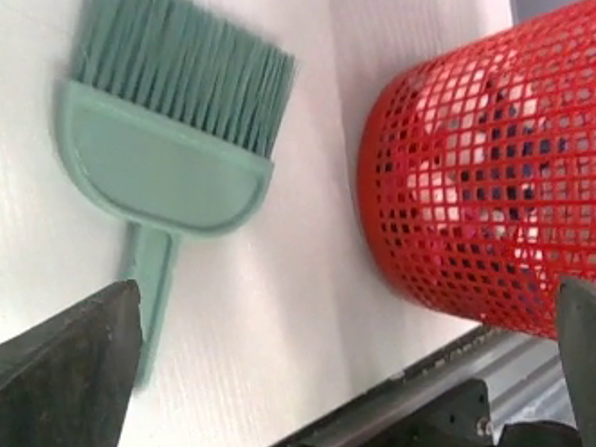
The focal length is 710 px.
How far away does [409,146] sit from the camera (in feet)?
1.340

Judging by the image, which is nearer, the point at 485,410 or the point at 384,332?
the point at 384,332

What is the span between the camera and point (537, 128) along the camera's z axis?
0.335 metres

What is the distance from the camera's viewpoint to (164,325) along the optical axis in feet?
1.143

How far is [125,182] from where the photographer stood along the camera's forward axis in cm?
33.4

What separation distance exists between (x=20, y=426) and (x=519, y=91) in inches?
12.22

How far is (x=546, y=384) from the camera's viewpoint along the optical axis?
615mm

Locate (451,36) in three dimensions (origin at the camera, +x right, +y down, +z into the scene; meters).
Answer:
(0.116, -0.141, 0.523)

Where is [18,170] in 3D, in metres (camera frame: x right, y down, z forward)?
(-0.115, -0.022, 0.301)

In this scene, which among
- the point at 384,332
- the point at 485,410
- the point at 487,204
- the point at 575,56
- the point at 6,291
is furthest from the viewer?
the point at 485,410

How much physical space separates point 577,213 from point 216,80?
0.192 metres

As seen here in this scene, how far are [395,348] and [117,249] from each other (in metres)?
0.217

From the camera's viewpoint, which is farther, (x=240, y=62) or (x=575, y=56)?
(x=240, y=62)

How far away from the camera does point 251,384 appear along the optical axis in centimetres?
38.5

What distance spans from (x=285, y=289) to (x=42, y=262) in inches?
5.53

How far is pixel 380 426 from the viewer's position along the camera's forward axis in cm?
44.9

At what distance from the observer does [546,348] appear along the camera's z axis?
0.616 m
